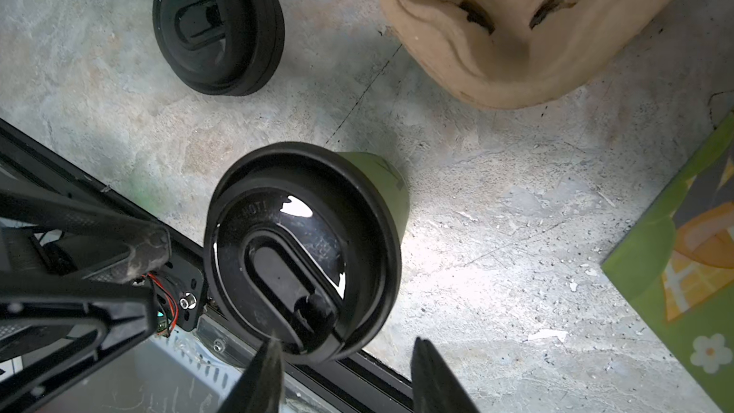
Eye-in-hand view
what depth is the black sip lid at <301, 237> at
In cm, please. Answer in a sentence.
The black sip lid at <301, 237> sits 11.8 cm from the camera.
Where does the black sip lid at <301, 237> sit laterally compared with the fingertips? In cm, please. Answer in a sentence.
Measured left/right from the fingertips, the black sip lid at <301, 237> sits 1.4 cm to the left.
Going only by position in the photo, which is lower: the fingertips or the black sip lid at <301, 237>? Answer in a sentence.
The fingertips are lower in the photo.
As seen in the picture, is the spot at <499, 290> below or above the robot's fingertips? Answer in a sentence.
The spot at <499, 290> appears above the robot's fingertips in the picture.
